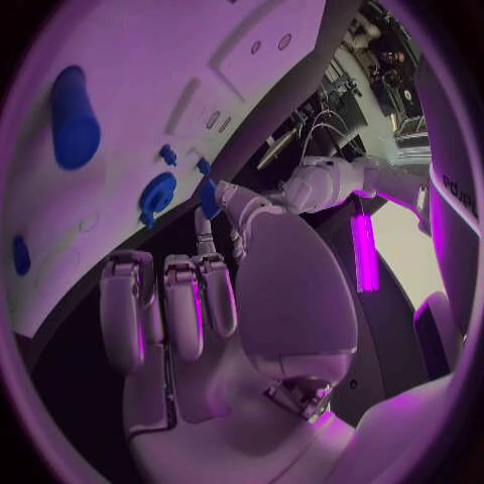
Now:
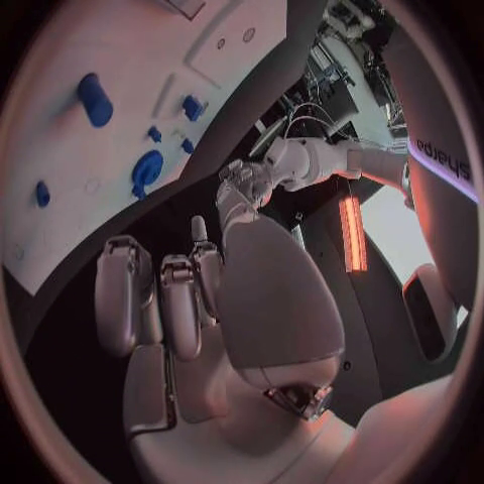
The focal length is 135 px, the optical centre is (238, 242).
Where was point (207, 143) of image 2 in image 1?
[222, 161]
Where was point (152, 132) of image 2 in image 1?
[165, 152]
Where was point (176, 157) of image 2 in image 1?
[190, 178]
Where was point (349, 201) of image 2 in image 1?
[361, 218]
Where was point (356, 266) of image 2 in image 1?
[367, 286]
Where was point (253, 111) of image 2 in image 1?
[270, 125]
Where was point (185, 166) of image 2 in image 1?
[197, 186]
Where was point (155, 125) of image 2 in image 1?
[169, 143]
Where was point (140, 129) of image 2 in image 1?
[150, 149]
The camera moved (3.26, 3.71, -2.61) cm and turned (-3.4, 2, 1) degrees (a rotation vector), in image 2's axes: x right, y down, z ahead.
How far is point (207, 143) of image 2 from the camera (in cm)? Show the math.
Same point in image 1: (222, 161)
Lens distortion: too large to triangulate
Estimated depth ≈ 34.9 cm
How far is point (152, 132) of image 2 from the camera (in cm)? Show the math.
Same point in image 1: (165, 152)
Lens distortion: too large to triangulate
Estimated depth ≈ 14.2 cm
